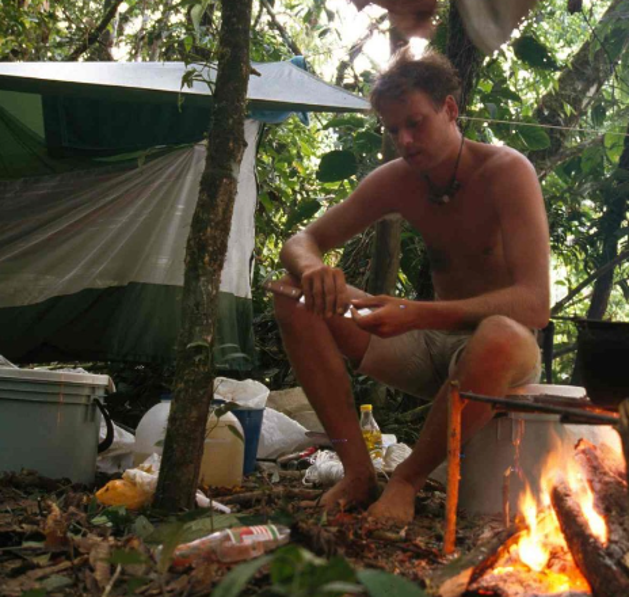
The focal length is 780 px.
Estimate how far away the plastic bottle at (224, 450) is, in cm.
284.4
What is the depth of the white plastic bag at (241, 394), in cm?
342.8
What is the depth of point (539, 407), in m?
1.383
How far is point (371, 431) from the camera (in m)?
3.401
